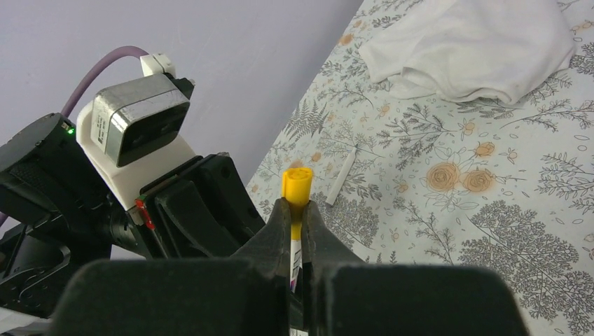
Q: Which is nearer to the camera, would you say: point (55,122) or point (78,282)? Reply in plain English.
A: Of point (55,122) and point (78,282), the shallower in depth is point (78,282).
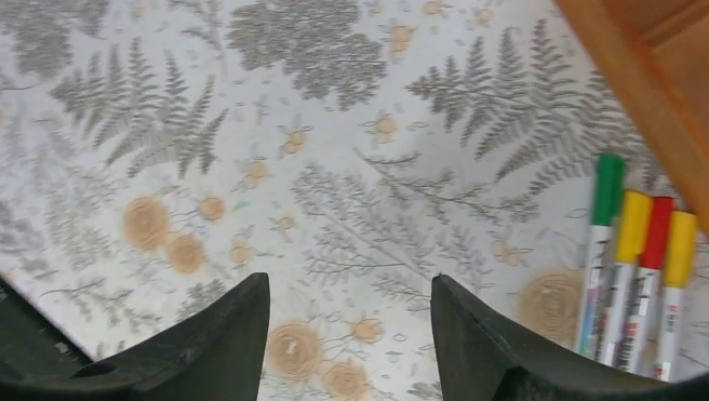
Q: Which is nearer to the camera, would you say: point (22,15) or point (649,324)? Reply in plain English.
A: Of point (22,15) and point (649,324), the shallower in depth is point (649,324).
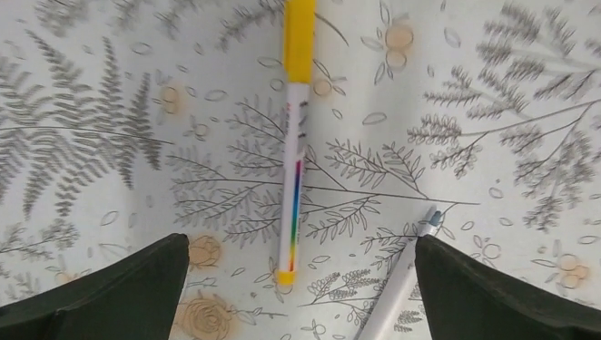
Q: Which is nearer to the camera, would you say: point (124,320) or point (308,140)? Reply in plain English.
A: Of point (124,320) and point (308,140), the shallower in depth is point (124,320).
